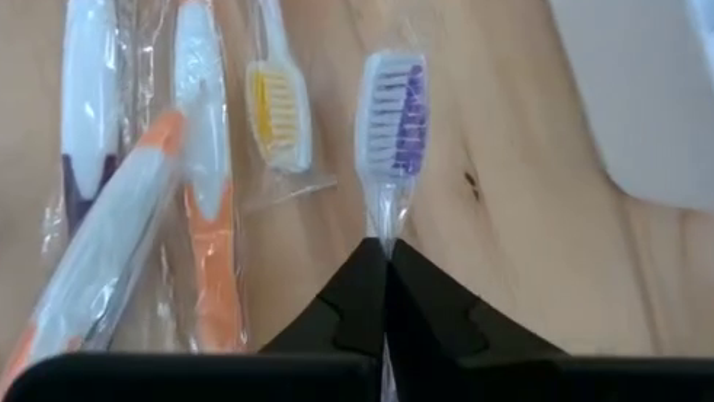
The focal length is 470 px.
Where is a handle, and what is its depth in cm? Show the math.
Pixel: (211, 232)
Opposite edges: (196, 268), (233, 265)
Size in pixels = sqrt((233 - 196)**2 + (268 - 265)**2) = 37 px
Real size ~ 1.1 cm
Depth = focal length * real size / size in pixels = 470 * 1.1 / 37 = 14.0 cm
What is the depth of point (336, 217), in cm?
14.5
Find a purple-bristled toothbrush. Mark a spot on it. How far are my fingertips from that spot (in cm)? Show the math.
Where the fingertips would meet: pixel (384, 257), depth ~ 10.9 cm
Purple-bristled toothbrush: pixel (92, 56), depth ~ 12.5 cm
Forward = object depth - fingertip depth = 12.5 - 10.9 = 1.6 cm
Right of the fingertips ~ -7.6 cm
Down from the fingertips ~ -5.1 cm
Total distance = sqrt(forward**2 + right**2 + down**2) = sqrt(1.6**2 + (-7.6)**2 + (-5.1)**2) = 9.3 cm
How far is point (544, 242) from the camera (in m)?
0.164
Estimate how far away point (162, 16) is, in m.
0.133
